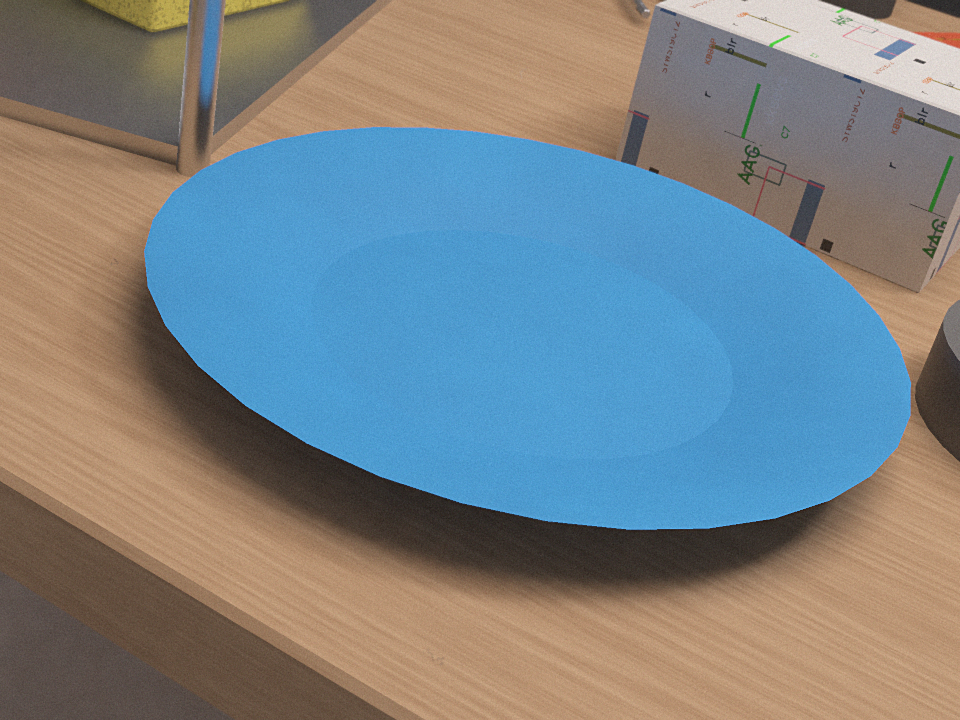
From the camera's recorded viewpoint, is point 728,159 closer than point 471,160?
No

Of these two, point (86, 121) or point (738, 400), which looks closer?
point (738, 400)

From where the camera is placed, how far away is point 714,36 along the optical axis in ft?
1.599

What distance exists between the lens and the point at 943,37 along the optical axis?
0.736m

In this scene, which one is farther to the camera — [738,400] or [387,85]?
[387,85]

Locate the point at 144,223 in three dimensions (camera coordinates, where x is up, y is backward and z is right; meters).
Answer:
(0.041, -0.420, -0.101)

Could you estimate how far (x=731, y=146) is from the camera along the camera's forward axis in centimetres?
49.9

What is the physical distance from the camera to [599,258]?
17.69 inches

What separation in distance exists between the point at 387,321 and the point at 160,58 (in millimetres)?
186

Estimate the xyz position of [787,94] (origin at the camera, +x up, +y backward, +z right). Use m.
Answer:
(0.092, -0.481, 0.106)

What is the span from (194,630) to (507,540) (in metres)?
0.074

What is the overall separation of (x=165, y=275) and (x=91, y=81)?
0.157 metres

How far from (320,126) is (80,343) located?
175 millimetres

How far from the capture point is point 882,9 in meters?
0.782

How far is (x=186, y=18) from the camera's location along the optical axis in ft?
1.794

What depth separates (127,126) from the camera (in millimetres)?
460

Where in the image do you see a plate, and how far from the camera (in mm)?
[528, 328], 402 mm

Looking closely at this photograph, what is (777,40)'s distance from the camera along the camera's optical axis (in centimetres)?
48.3
